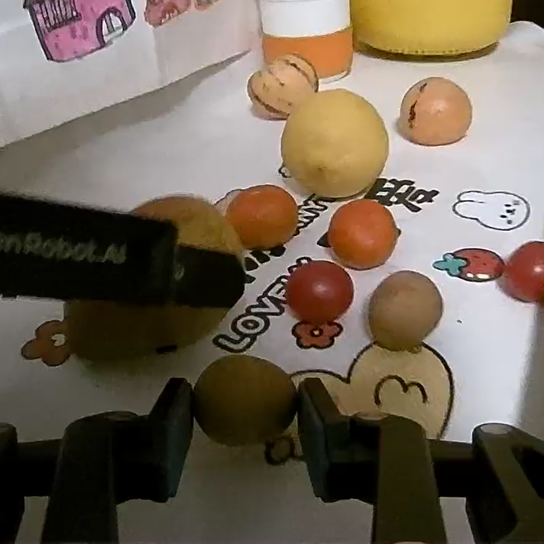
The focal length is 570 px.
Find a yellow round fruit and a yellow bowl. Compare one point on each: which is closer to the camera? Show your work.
Yellow round fruit: pixel (334, 140), depth ≈ 27.2 cm
Yellow bowl: pixel (444, 9), depth ≈ 44.6 cm
Compare the depths: 27.2 < 44.6
Answer: yellow round fruit
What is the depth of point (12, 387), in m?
0.208
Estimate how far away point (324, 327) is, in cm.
21.7
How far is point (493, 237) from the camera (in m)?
0.252
